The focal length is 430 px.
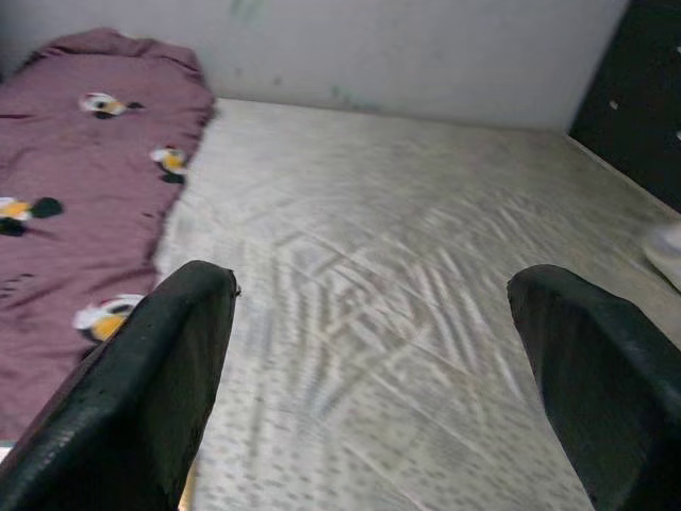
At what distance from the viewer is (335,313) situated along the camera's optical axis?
2.138ft

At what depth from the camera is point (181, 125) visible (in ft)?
3.456

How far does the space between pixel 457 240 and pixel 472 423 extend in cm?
41.7

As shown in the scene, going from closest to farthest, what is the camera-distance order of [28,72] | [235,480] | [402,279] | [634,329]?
[634,329] → [235,480] → [402,279] → [28,72]

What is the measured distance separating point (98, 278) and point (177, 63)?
2.741ft

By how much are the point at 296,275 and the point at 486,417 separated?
0.348 metres

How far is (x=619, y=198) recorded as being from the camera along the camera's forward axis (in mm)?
1155

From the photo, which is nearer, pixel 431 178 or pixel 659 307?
pixel 659 307

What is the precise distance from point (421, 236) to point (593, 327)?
79.4cm

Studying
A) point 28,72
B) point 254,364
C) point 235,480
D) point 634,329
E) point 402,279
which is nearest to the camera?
point 634,329

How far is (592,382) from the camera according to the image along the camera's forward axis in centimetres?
7.4

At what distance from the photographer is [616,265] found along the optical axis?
878 millimetres

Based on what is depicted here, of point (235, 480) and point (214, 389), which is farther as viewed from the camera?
point (235, 480)

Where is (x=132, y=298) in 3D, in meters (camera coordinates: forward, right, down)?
(0.590, -0.280, 0.062)

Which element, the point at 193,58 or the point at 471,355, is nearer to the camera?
the point at 471,355

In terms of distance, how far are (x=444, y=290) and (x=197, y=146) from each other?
2.212 ft

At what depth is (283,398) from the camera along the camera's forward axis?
522mm

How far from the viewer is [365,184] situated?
3.290 feet

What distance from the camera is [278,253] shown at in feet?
2.455

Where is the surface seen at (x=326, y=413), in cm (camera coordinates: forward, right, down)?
(51.4, -1.5, 19.0)

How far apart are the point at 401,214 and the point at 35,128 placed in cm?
80.3

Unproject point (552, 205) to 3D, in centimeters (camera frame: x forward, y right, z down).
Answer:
(105.5, 51.9, -11.3)

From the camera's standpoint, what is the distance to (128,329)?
0.220 feet
